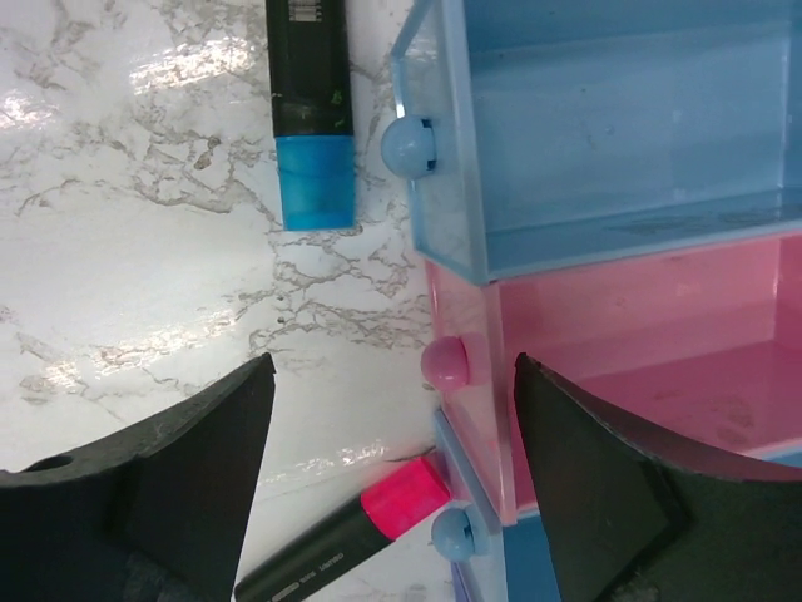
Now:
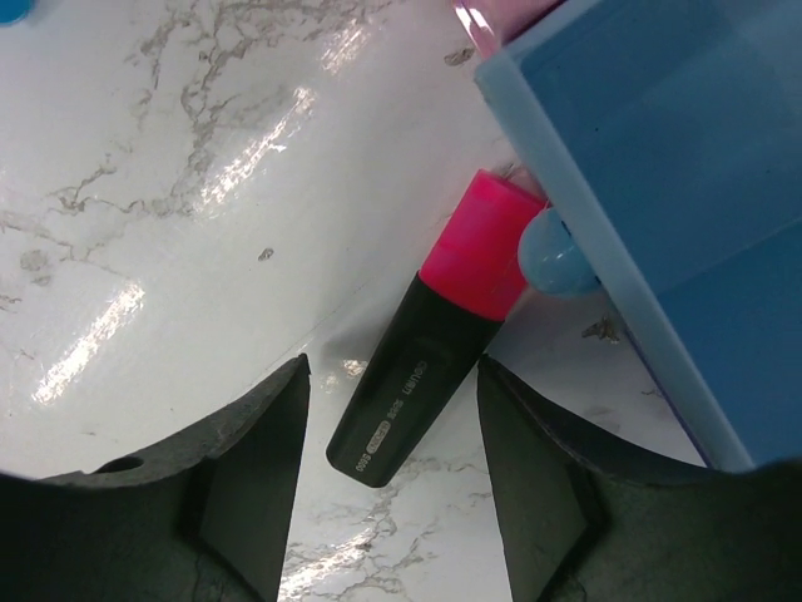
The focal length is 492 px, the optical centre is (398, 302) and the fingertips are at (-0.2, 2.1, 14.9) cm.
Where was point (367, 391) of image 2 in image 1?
[288, 555]
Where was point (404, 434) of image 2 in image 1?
[304, 593]
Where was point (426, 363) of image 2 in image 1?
[343, 555]
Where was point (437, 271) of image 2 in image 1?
[374, 507]
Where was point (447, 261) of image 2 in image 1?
[382, 504]
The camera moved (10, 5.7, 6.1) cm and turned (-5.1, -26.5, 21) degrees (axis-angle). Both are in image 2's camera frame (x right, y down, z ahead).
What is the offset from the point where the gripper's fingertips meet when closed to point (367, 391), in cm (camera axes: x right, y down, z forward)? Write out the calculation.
Match in image 1: (288, 555)
Lens distortion: small
Without the rotation = (288, 555) rotated by (5.1, 26.5, -21) degrees = (607, 493)
Shift in x = 607 − 367 = 240 px
Pixels from centre = 607 − 398 = 209 px
Depth = (focal length × move right − pixels from centre × move ahead) / shift = (492 × 10 − 209 × 6.1) / 240 = (4920 − 1274.9) / 240 = 3645.1 / 240 = 15.2 cm
Right of the camera = (x − centre x) × depth / focal length = (367 − 398) × 15.2 / 492 = -1.0 cm
Down from the camera = (y − centre y) × depth / focal length = (391 − 302) × 15.2 / 492 = 2.7 cm
Offset = (right, down, depth) − fingertips = (-1.0, 2.7, 15.2) − (-0.2, 2.1, 14.9) = (-0.8, 0.6, 0.3) cm
If I closed now, would that point be between the fingertips? yes
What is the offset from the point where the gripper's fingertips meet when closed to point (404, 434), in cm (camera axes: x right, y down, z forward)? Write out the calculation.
Match in image 1: (304, 593)
Lens distortion: small
Without the rotation = (304, 593) rotated by (5.1, 26.5, -21) degrees = (638, 526)
Shift in x = 638 − 404 = 234 px
Pixels from centre = 638 − 398 = 240 px
Depth = (focal length × move right − pixels from centre × move ahead) / shift = (492 × 10 − 240 × 6.1) / 234 = (4920 − 1464) / 234 = 3456 / 234 = 14.8 cm
Right of the camera = (x − centre x) × depth / focal length = (404 − 398) × 14.8 / 492 = 0.2 cm
Down from the camera = (y − centre y) × depth / focal length = (434 − 302) × 14.8 / 492 = 4.0 cm
Offset = (right, down, depth) − fingertips = (0.2, 4.0, 14.8) − (-0.2, 2.1, 14.9) = (0.4, 1.9, -0.1) cm
If I closed now, would that point be between the fingertips? maybe
